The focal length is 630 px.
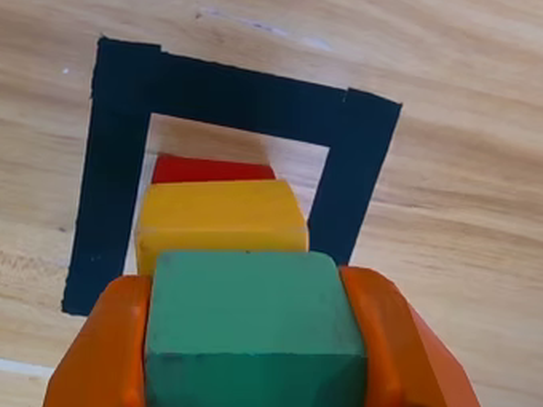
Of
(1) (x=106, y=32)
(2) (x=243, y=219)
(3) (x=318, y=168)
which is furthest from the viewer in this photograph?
(3) (x=318, y=168)

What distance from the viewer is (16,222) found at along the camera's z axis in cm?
21.9

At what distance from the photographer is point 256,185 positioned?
0.558 ft

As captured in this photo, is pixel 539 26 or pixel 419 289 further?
pixel 419 289

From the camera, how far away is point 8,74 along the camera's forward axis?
202 mm

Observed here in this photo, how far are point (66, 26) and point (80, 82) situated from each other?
1.8 cm

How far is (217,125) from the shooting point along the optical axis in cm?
21.6

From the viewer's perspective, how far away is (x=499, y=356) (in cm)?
26.0

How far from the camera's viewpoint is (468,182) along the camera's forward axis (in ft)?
0.76

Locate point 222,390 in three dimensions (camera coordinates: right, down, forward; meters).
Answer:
(-0.009, 0.034, 0.112)

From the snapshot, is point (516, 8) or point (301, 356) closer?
point (301, 356)

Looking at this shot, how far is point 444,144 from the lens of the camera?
22.7cm

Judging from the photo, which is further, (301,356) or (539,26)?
(539,26)

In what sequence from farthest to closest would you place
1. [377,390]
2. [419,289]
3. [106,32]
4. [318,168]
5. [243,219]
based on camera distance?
1. [419,289]
2. [318,168]
3. [106,32]
4. [243,219]
5. [377,390]

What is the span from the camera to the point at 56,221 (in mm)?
221

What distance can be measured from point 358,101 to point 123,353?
13.9 centimetres

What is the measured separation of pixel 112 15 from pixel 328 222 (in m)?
0.10

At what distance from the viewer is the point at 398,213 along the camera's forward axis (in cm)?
23.4

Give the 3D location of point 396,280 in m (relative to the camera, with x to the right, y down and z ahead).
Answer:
(0.047, 0.029, 0.243)

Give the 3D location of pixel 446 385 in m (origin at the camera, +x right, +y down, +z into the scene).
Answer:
(0.028, 0.029, 0.101)

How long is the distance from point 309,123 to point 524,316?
11.8cm

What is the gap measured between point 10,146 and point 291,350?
0.470 feet
